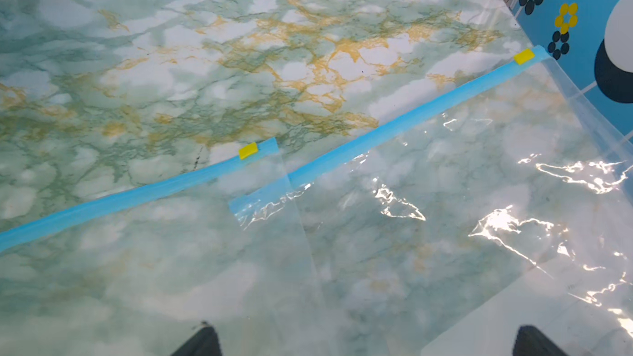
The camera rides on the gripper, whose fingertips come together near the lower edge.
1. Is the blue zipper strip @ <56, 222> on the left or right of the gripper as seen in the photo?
Left
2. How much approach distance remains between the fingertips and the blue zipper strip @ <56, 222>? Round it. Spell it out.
Ten centimetres
